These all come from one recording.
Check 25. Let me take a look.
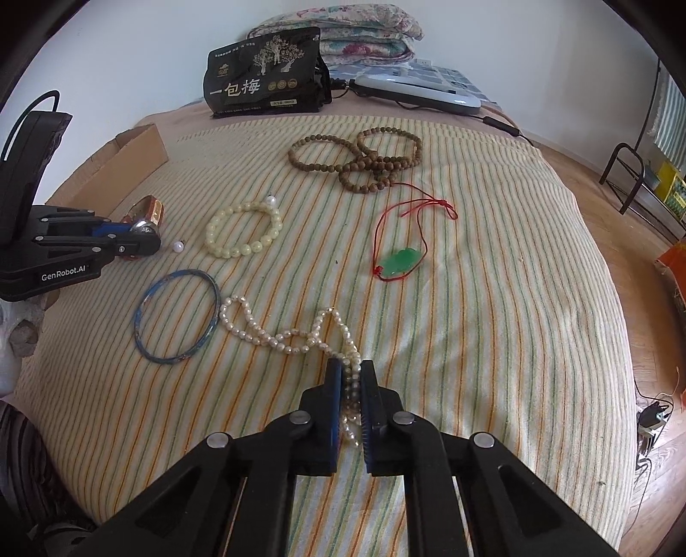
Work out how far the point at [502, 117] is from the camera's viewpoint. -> 38.7 centimetres.
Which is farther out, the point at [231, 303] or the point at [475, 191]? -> The point at [475, 191].
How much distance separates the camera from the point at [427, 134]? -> 26.7 centimetres.
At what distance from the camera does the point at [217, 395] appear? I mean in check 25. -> 11.9 centimetres.
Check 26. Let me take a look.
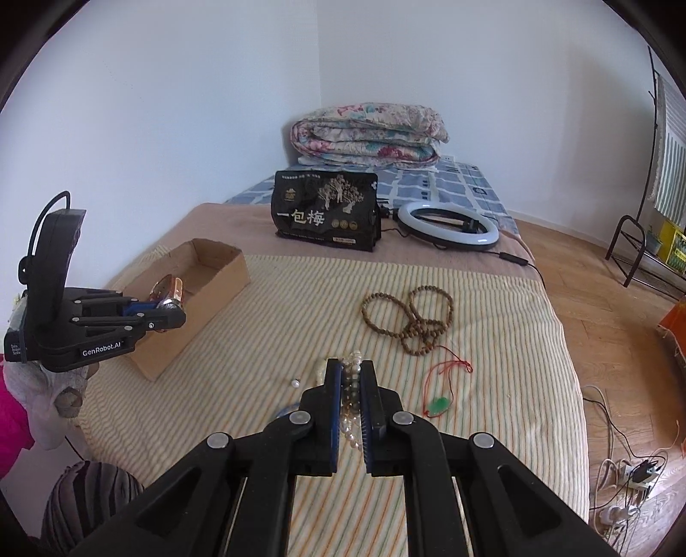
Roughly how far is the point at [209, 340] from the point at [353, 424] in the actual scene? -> 30.9 centimetres.
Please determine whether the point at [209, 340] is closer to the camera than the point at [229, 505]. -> No.
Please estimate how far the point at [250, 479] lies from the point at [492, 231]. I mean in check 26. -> 62.8 centimetres.
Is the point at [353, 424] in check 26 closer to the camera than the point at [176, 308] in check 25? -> Yes.
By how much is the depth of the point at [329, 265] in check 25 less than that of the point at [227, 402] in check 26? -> 11.2 centimetres.
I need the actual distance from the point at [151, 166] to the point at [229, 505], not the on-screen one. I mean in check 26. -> 83.0 centimetres.
